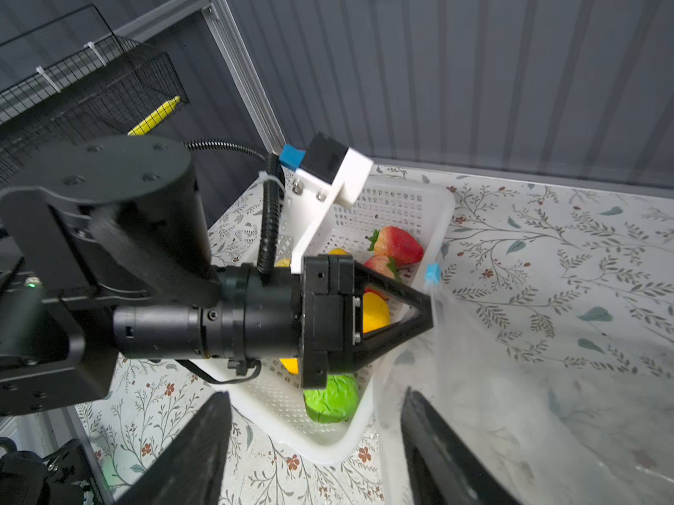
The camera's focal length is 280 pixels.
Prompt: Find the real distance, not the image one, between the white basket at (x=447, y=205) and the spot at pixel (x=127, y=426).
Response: 572 millimeters.

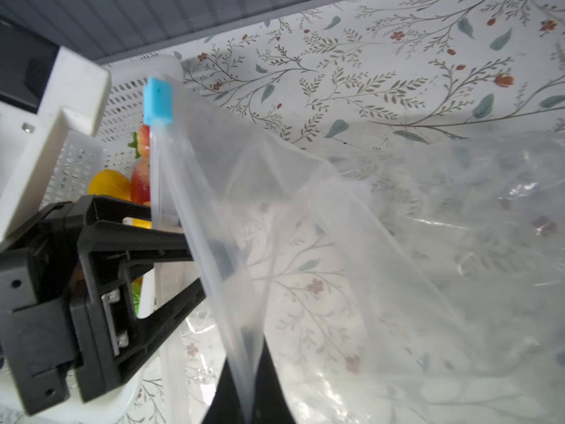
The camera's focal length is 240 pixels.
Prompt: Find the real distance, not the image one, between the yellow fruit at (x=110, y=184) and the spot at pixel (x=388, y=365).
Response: 378 millimeters.

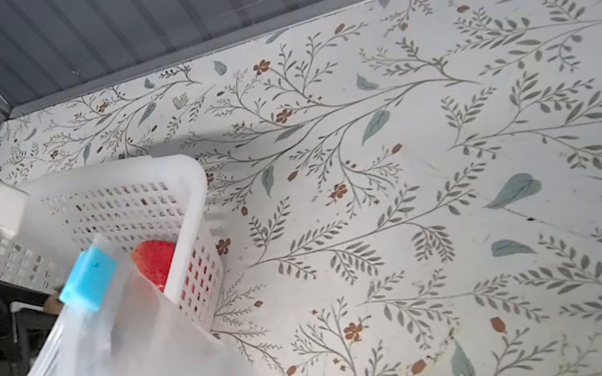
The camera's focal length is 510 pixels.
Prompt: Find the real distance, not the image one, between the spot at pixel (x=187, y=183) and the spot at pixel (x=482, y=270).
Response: 201 millimeters.

